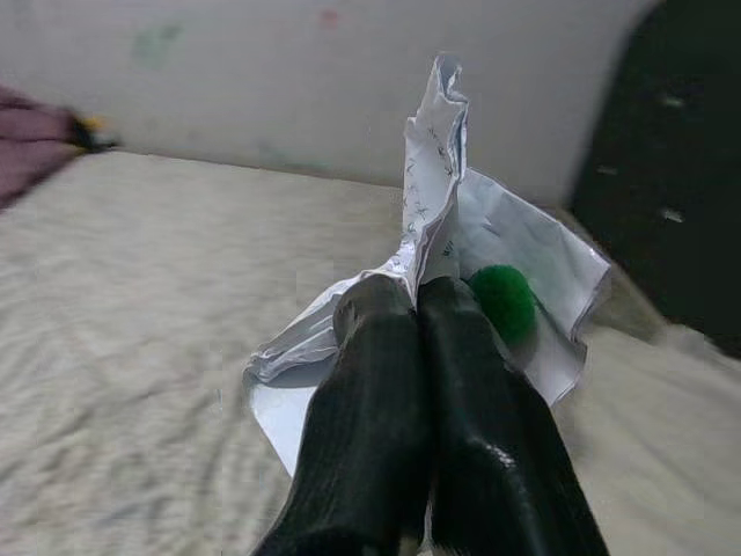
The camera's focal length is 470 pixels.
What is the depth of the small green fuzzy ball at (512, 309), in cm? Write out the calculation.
Actual span ≈ 1.9 cm
Endpoints: (489, 267), (527, 336)
Apparent span = sqrt((527 - 489)^2 + (336 - 267)^2) = 79 px
Distance = focal length * actual span / apparent span = 470 * 1.9 / 79 = 11.3 cm
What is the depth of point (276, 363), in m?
0.117
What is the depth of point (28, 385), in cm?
57.9
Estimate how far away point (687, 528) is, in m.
0.348
